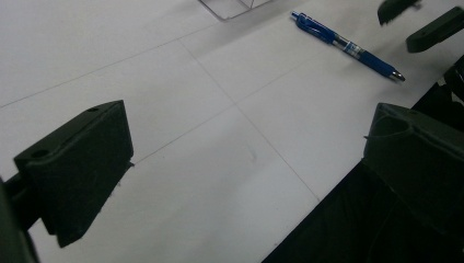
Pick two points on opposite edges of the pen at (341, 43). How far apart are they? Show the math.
Real size ~ 14.9 cm
Edge pixels: (291, 15), (404, 79)
Size in the image = sqrt((404 - 291)**2 + (79 - 15)**2) = 130 px
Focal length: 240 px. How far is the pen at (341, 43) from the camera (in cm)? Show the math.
Depth = focal length * real size / size in the image = 240 * 14.9 / 130 = 27.5 cm
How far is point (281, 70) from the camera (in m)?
0.245
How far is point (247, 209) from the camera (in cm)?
17.3
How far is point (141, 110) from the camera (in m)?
0.194
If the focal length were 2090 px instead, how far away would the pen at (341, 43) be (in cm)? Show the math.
Depth = focal length * real size / size in the image = 2090 * 14.9 / 130 = 239.5 cm
